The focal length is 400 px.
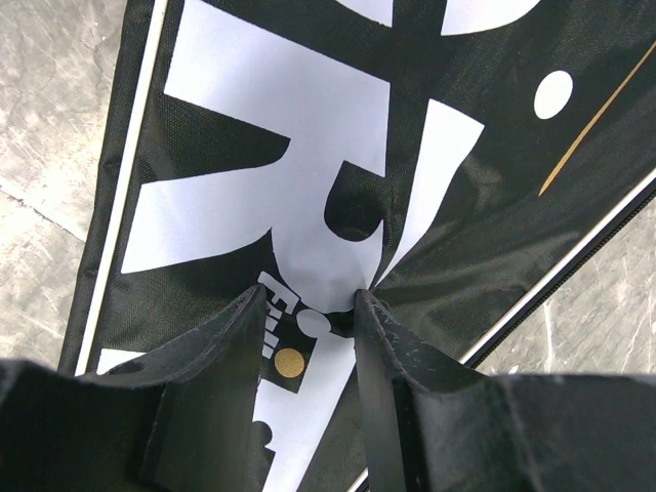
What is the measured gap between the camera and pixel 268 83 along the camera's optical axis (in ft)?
0.43

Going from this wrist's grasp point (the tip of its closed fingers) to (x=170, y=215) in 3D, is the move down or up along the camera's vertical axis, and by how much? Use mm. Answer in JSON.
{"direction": "up", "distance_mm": 29}

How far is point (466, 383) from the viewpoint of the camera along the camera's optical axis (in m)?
0.07

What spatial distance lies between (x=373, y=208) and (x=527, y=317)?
0.393ft

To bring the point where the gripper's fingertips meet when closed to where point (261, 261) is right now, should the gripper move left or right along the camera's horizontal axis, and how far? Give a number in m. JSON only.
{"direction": "left", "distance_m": 0.019}

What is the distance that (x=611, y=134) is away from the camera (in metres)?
0.17

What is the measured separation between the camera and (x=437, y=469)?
5.2 centimetres

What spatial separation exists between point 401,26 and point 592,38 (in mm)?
80

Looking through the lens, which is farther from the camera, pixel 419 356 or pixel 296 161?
pixel 296 161

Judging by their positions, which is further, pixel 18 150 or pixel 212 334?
pixel 18 150

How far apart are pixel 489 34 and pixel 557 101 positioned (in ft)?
0.14

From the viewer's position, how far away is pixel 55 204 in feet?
0.43

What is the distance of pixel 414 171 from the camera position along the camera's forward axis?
0.503 feet

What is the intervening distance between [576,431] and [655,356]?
31.0cm

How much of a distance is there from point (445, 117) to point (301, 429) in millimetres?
158

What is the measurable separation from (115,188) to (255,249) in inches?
2.07

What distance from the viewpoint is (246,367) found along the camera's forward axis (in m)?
0.11

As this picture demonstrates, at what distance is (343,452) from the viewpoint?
213mm

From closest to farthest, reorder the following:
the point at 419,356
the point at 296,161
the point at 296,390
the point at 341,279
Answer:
the point at 419,356 → the point at 296,161 → the point at 341,279 → the point at 296,390

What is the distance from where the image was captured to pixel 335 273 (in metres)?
0.16

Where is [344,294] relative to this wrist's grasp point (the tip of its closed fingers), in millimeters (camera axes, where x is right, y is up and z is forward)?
(14, -2, 19)

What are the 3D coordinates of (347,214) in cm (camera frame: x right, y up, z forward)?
(0.8, 1.3, 15.5)

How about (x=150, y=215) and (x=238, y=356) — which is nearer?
(x=238, y=356)

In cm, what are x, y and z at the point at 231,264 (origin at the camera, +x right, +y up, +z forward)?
(-3.7, -0.6, 15.5)

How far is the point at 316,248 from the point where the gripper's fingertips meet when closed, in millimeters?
20

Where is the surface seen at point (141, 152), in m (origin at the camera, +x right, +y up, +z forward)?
(-0.061, 0.032, 0.131)

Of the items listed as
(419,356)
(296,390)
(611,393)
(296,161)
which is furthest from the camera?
(296,390)
